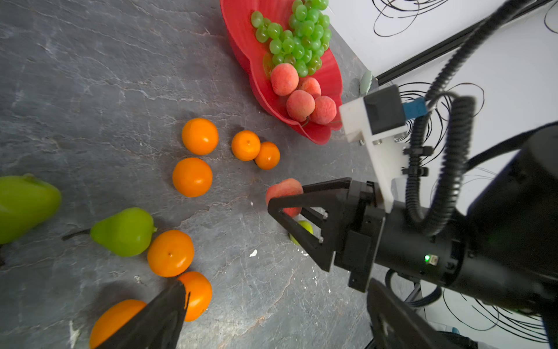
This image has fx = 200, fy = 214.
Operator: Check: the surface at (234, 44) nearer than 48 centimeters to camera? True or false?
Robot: True.
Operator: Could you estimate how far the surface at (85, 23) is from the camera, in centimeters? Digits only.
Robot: 16
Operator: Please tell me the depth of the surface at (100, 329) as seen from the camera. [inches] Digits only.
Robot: 5
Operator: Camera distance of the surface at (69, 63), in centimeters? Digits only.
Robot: 14
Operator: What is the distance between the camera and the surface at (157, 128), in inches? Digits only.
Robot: 7
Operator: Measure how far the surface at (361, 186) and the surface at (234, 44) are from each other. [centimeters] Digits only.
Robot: 18
